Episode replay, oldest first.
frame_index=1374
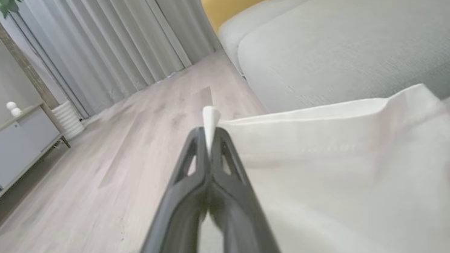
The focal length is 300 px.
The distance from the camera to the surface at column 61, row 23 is 3.21 m.
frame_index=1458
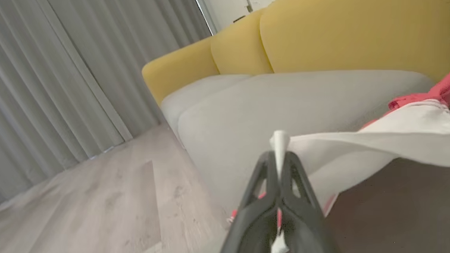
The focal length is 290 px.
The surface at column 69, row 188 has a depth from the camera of 2.56 m.
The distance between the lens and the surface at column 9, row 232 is 2.15 m.
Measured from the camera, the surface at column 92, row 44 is 3.29 m away.
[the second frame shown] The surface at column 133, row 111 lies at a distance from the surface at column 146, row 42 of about 0.77 m.
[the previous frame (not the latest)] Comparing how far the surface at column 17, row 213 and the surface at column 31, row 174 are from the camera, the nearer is the surface at column 17, row 213.
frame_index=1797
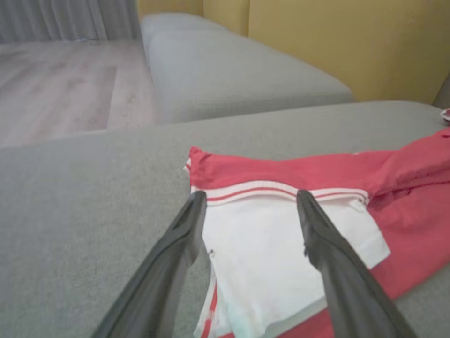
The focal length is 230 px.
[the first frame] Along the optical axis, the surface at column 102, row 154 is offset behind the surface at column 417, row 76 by 1.58 m.
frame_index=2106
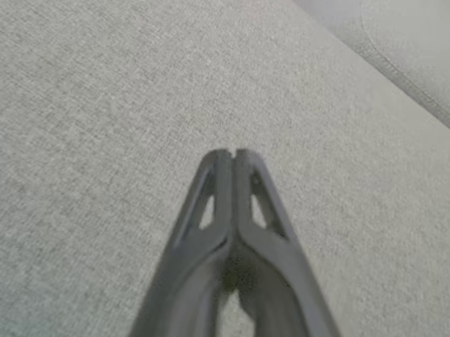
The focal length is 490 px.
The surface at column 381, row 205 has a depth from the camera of 0.27 m.
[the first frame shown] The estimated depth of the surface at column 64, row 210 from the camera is 1.51 m.
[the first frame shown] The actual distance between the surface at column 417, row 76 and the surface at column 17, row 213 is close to 2.19 m.
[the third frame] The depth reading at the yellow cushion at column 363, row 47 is 0.68 m.
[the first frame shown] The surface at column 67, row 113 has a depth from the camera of 2.87 m.
